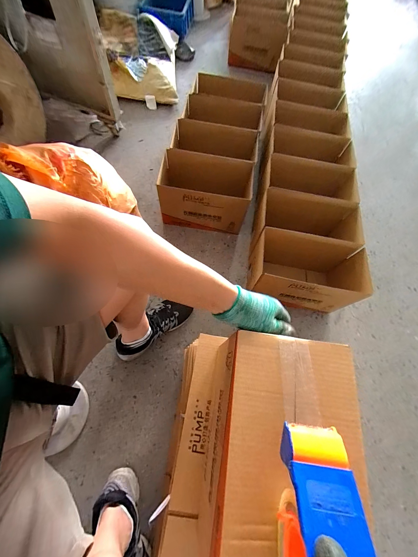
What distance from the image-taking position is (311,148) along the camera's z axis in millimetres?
983

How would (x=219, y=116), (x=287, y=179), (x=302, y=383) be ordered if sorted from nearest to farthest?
(x=302, y=383) < (x=287, y=179) < (x=219, y=116)

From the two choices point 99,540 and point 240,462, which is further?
point 99,540

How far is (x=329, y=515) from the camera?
0.645ft

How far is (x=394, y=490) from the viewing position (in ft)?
2.125

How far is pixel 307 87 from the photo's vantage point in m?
1.069

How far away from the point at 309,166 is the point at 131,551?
1.250 m

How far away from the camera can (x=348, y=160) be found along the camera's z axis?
98.0cm

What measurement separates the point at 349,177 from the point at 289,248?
39.8cm

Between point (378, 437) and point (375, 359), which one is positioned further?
point (375, 359)

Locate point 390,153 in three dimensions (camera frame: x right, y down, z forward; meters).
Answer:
(1.014, -0.701, 1.252)

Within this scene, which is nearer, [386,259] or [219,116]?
[386,259]

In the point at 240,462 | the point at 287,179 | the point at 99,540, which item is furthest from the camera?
the point at 287,179

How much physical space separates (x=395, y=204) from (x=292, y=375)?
4.171ft

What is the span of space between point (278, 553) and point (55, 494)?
0.358 metres

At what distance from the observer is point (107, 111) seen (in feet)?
3.261

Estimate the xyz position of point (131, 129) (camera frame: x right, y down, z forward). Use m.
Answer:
(-0.388, -0.749, 1.125)

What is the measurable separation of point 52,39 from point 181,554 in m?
1.540

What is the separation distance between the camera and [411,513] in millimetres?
630

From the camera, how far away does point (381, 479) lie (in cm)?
65.7

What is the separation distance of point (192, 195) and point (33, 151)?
1.639 ft

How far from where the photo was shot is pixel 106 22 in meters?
1.279

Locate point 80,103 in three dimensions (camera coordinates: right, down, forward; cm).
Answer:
(-58.7, -80.3, 102.6)
